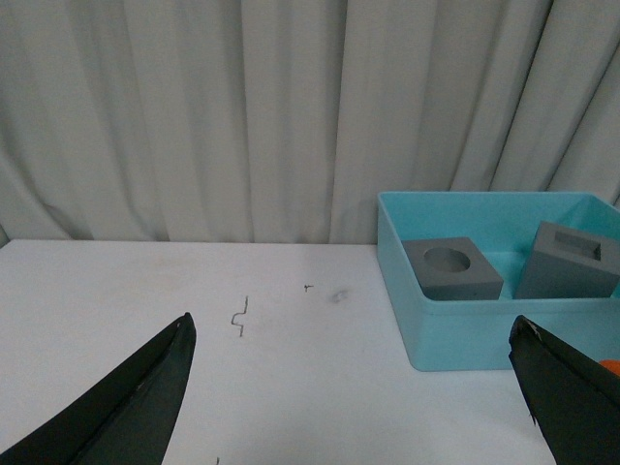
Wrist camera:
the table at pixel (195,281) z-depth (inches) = 20.8
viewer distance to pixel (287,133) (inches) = 19.5
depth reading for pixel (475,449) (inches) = 13.1
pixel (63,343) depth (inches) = 17.0
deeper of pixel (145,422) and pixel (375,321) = pixel (375,321)
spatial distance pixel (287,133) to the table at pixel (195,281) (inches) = 9.2
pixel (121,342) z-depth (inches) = 17.1
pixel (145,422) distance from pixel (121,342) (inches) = 16.1
